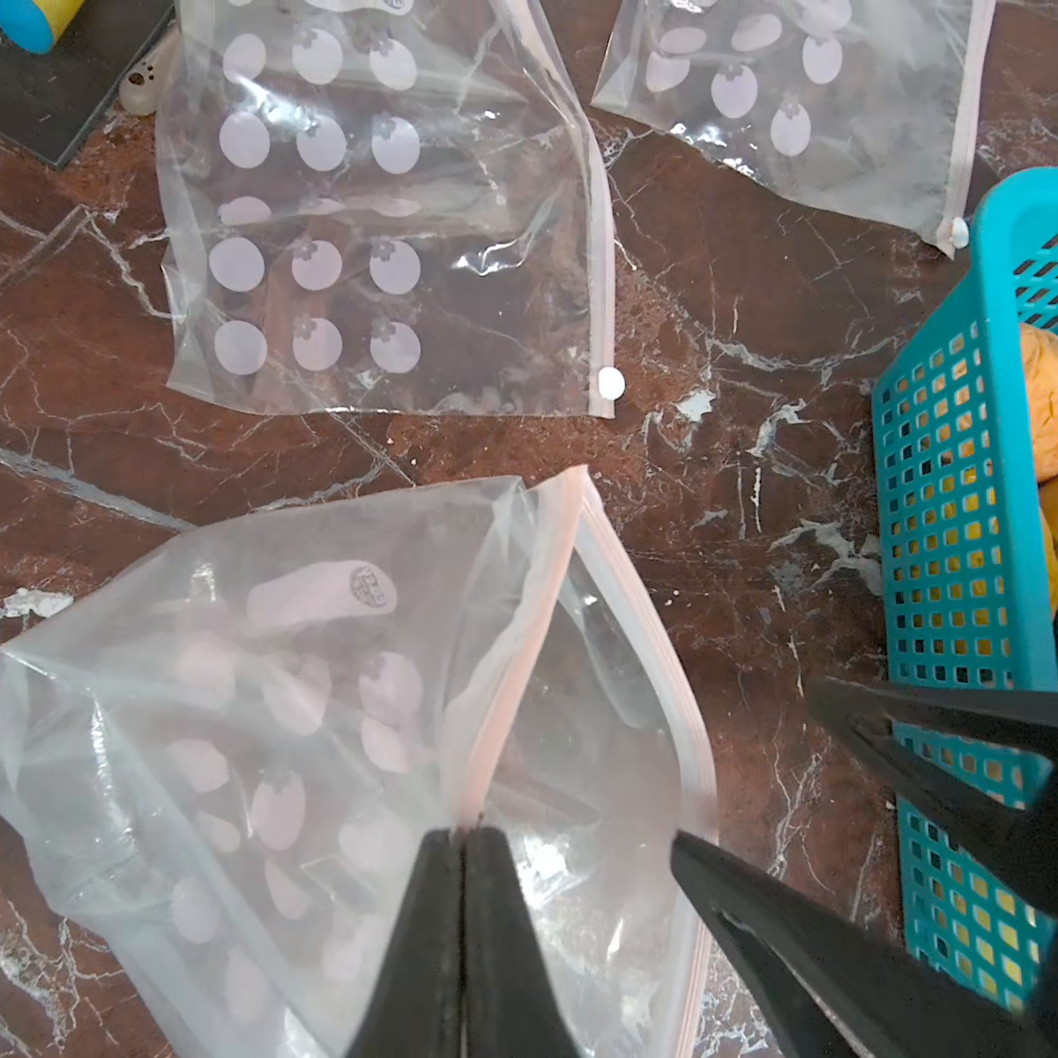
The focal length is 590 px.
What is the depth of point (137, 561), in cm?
27.6
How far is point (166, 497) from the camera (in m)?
0.286
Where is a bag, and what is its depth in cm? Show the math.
Position in the image: (383, 178)
Edges: (164, 208), (609, 208)
Apparent span = 609 - 164 = 445 px
Actual span ~ 22.1 cm
Distance = focal length * actual span / apparent span = 590 * 22.1 / 445 = 29.3 cm
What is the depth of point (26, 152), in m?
0.307
